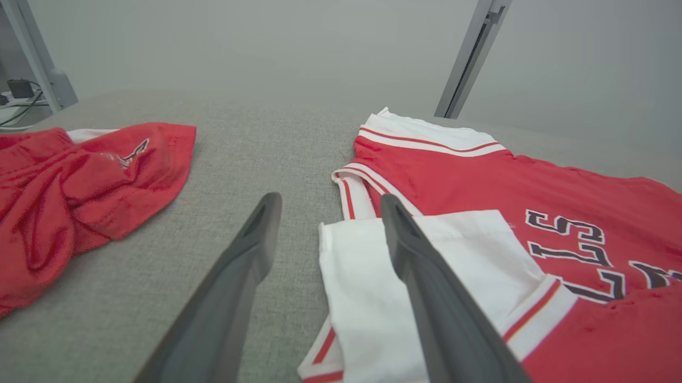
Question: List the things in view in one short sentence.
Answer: Red and white garments lie on a grey surface, with two dark gripper fingers in front, a pale wall and metal posts behind, and some cables at the left edge.

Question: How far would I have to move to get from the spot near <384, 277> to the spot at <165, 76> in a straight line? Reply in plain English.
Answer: Close to 76.1 cm.

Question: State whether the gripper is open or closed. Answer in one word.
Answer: Open

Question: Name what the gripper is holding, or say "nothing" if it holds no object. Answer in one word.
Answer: Nothing

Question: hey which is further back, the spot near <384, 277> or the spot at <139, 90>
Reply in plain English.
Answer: The spot at <139, 90> is further.

